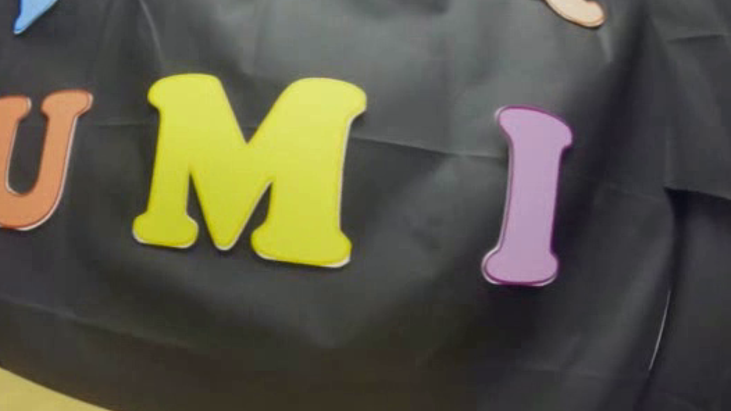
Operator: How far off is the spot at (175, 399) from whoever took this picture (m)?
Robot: 0.682 m
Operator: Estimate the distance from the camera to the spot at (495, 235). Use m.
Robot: 0.697 m
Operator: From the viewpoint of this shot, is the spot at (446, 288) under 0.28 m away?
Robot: No
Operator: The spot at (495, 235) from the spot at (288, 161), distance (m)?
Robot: 0.343 m
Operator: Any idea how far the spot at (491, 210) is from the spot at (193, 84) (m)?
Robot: 0.528 m
